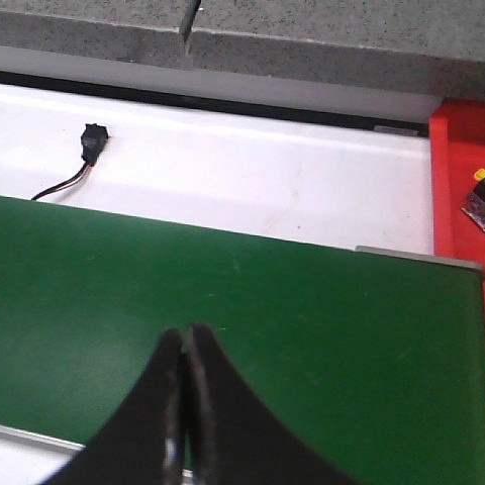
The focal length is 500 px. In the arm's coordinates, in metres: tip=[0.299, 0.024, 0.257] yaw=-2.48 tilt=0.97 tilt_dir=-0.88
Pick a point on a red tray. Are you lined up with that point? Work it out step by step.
Red tray: pixel (469, 131)
Where the gripper would land if lowered straight down: (209, 483)
Error right in the image ≈ 0.234 m
Error up in the image ≈ 0.276 m
Image right, in the arm's axes = (cos(yaw), sin(yaw)) = (cos(-2.48), sin(-2.48)) = (-0.789, -0.614)
Image up, in the arm's axes = (-sin(yaw), cos(yaw)) = (0.614, -0.789)
Move = error right × image right + error up × image up = 0.234 × (-0.789, -0.614) + 0.276 × (0.614, -0.789) = (-0.015, -0.361) m
Target = tip + move = (0.299, 0.024) + (-0.015, -0.361) = (0.284, -0.337) m
Length of the move = √((-0.015)² + (-0.361)²) = 0.361 m
Lined up (within 0.02 m)? 0.361 ≥ 0.02, so no
